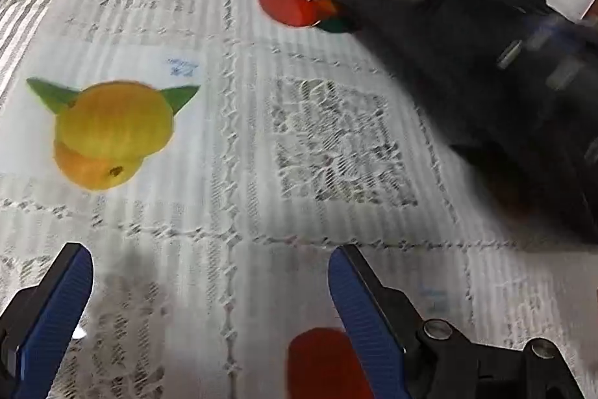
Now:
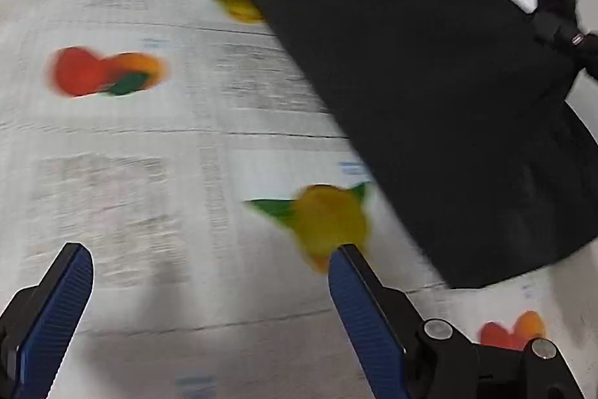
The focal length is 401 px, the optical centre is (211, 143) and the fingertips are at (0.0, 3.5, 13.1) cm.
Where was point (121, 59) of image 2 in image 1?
[325, 2]
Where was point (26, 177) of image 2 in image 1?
[262, 92]
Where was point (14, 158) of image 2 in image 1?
[246, 73]
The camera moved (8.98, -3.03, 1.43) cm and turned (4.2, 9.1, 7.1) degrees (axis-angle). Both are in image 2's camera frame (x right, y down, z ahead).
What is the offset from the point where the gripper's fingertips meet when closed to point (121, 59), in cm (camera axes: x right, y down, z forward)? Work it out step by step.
Same point in image 1: (325, 2)
Lens distortion: too large to triangulate
Estimated depth ≈ 27.6 cm
Right of the camera ≈ -6.4 cm
Down from the camera ≈ -6.0 cm
Offset = (right, down, depth) - fingertips = (-6.4, -6.0, 27.6) - (0.0, 3.5, 13.1) = (-6.4, -9.5, 14.5) cm
Would closing now pinch that exact spot? no
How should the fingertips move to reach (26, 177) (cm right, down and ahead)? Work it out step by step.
Same point in image 1: (262, 92)
Lens distortion: too large to triangulate
Estimated depth ≈ 19.7 cm
Right of the camera ≈ -9.9 cm
Down from the camera ≈ 1.8 cm
Offset = (right, down, depth) - fingertips = (-9.9, 1.8, 19.7) - (0.0, 3.5, 13.1) = (-9.9, -1.7, 6.6) cm
Would closing now pinch that exact spot? no
